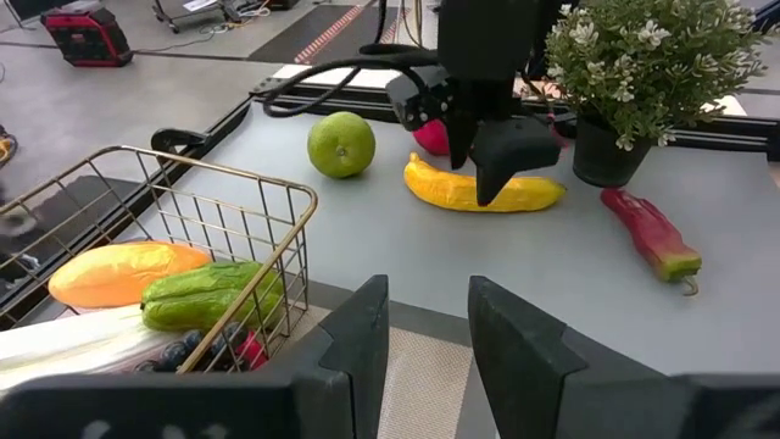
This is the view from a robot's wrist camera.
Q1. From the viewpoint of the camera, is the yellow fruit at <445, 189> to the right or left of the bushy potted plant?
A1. left

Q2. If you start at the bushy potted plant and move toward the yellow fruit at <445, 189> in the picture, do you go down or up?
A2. down

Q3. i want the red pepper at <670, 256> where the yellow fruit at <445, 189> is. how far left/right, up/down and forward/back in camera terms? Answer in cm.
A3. left 18.1, up 6.4, forward 8.5

